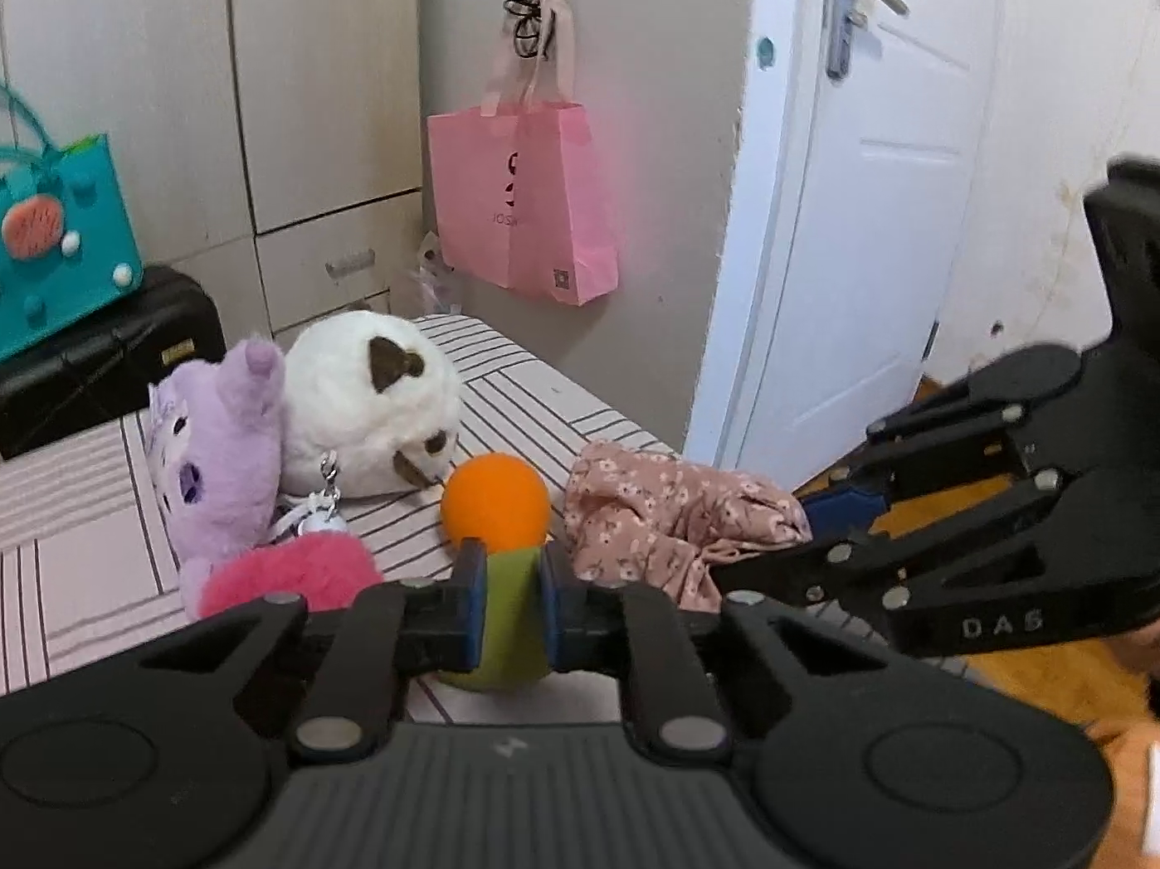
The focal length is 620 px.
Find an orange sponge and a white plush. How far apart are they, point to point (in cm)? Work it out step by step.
Orange sponge: pixel (494, 499), depth ≈ 20.3 cm
White plush: pixel (370, 390), depth ≈ 21.4 cm
Difference across the image ≈ 5.7 cm
Depth difference = 21.4 − 20.3 = 1.1 cm
Straight-line distance = √(difference across the image² + depth difference²) = √(5.7² + 1.1²) = 5.8 cm
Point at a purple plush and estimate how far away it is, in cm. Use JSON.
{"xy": [213, 443], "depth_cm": 19.2}
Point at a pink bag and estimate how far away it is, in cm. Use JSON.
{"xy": [518, 188], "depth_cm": 82.0}
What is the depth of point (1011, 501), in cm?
11.6
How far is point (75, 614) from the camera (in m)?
0.189
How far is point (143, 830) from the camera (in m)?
0.037
